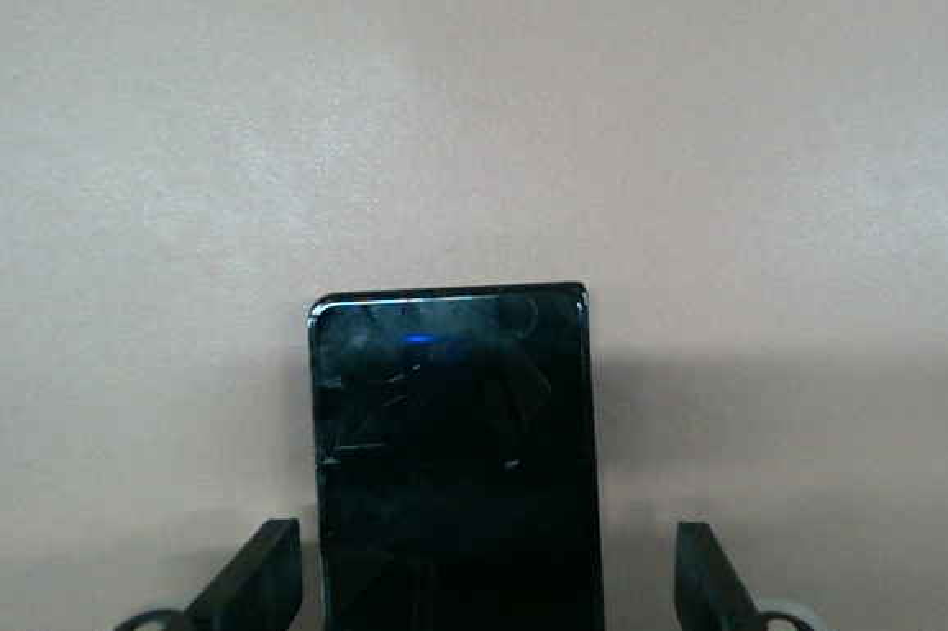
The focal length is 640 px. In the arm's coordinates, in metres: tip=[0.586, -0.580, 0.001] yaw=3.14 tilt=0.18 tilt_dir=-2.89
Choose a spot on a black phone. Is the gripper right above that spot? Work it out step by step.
Black phone: pixel (456, 467)
Where the gripper would land: (490, 535)
Offset right in the picture ≈ -0.008 m
Offset up in the picture ≈ 0.023 m
Picture right, in the arm's axes = (cos(yaw), sin(yaw)) = (cos(3.14), sin(3.14)) = (-1.000, 0.002)
Picture up, in the arm's axes = (-sin(yaw), cos(yaw)) = (-0.002, -1.000)
Move = offset right · picture right + offset up · picture up = -0.008 · (-1.000, 0.002) + 0.023 · (-0.002, -1.000) = (0.008, -0.023) m
Target = tip + move = (0.586, -0.580) + (0.008, -0.023) = (0.594, -0.603) m
Length of the move = √(0.008² + (-0.023)²) = 0.024 m
Lined up (within 0.02 m)? 0.024 ≥ 0.02, so no
